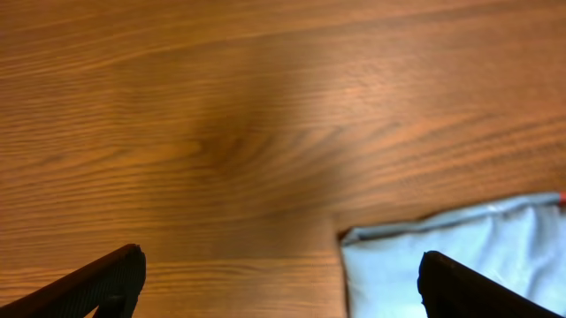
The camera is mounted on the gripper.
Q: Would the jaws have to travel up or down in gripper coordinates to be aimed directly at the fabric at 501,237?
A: Down
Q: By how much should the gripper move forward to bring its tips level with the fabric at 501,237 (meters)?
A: 0.13 m
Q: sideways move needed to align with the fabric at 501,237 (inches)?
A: Right 8 in
